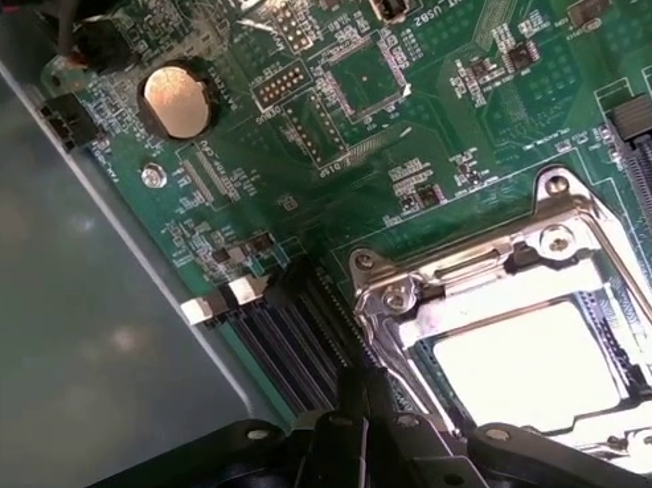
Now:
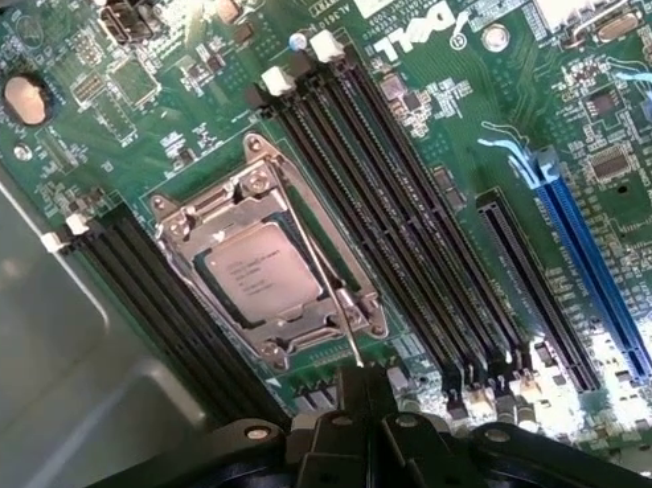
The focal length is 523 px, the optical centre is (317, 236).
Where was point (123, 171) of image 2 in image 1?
[313, 211]
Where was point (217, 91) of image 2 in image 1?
[511, 101]
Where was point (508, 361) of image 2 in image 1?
out of view
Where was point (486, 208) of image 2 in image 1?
out of view
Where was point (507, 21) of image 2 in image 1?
out of view
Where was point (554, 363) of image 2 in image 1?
out of view
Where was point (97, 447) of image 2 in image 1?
out of view
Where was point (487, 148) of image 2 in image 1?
out of view
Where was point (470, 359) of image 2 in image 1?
out of view
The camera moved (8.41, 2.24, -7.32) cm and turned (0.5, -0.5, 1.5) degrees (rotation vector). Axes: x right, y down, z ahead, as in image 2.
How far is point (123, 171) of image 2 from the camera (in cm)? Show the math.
Match in image 1: (313, 211)
Lens distortion: small
Without the rotation = (313, 211) rotated by (-0.5, 0.5, -1.5) degrees = (317, 216)
Shift in x = 317 - 123 = 194 px
Pixels from centre = 317 - 317 = 0 px
Depth = (focal length * move right - pixels from centre * move ahead) / shift = (523 * 8.41 - 0 * (-7.32)) / 194 = (4398.43 - 0) / 194 = 4398.43 / 194 = 22.7 cm
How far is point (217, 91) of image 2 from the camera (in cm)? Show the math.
Match in image 1: (511, 101)
Lens distortion: small
Without the rotation = (511, 101) rotated by (-0.5, 0.5, -1.5) degrees = (512, 100)
Shift in x = 512 - 217 = 295 px
Pixels from centre = 512 - 317 = 195 px
Depth = (focal length * move right - pixels from centre * move ahead) / shift = (523 * 8.41 - 195 * (-7.32)) / 295 = (4398.43 - (-1427.4)) / 295 = 5825.83 / 295 = 19.7 cm
